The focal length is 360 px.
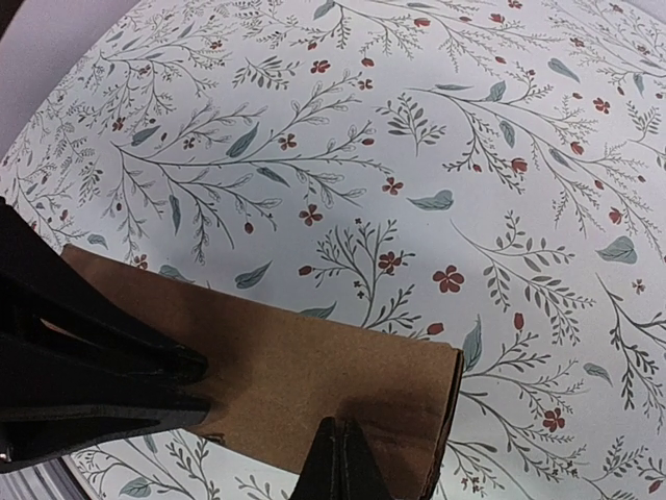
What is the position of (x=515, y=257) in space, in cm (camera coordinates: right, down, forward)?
(10.7, 0.6, 19.2)

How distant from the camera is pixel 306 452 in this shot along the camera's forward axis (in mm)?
95

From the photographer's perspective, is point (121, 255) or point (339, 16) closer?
point (121, 255)

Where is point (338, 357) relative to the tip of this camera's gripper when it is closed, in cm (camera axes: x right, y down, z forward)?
(0.0, -2.0, 1.0)

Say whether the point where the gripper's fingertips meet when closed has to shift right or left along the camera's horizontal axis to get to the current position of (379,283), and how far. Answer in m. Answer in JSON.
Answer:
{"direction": "right", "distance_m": 0.025}

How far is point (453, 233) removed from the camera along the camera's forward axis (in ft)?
0.669

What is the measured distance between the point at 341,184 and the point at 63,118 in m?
0.375

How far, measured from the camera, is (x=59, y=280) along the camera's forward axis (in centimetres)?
6.7

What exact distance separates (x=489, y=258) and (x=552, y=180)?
0.074 metres

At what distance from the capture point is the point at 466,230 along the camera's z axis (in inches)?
7.99

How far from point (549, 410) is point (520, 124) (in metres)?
0.190

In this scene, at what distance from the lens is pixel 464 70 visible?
243mm

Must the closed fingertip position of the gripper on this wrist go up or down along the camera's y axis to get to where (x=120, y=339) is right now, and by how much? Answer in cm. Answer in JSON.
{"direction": "up", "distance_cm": 3.0}

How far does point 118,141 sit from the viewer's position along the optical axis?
28.8 centimetres

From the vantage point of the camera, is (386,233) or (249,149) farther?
(249,149)

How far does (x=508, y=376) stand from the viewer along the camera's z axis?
0.172 meters

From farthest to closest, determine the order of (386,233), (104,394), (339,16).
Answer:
(339,16)
(386,233)
(104,394)

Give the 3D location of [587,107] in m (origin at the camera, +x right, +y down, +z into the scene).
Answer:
(0.199, -0.110, 0.216)

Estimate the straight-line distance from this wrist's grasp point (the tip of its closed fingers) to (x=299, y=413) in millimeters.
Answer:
13

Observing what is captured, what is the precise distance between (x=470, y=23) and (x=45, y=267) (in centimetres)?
34.5

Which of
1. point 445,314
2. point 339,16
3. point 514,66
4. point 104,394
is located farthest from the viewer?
point 339,16

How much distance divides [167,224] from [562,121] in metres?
0.304

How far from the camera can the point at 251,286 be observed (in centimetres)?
21.5

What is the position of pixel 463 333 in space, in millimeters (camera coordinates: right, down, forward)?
(72, 48, 184)

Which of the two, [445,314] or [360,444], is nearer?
[360,444]

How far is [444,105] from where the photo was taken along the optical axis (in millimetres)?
235
